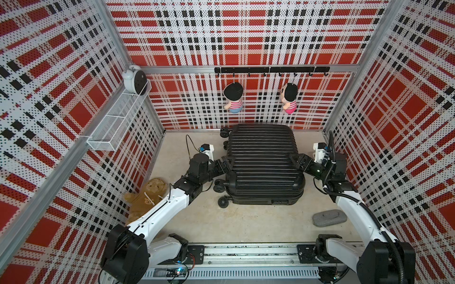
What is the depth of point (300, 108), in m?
1.16
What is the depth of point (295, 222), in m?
0.84
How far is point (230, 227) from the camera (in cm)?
82.8
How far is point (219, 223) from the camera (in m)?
0.85
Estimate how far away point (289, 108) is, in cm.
100.1
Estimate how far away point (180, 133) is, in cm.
128.4
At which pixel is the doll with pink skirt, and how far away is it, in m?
(289, 91), 0.975 m
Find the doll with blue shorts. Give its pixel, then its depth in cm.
(233, 91), 94.1 cm
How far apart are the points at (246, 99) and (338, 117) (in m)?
0.62
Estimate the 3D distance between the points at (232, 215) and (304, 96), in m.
0.82
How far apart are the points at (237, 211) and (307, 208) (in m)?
0.36
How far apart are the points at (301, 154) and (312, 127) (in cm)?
63.4
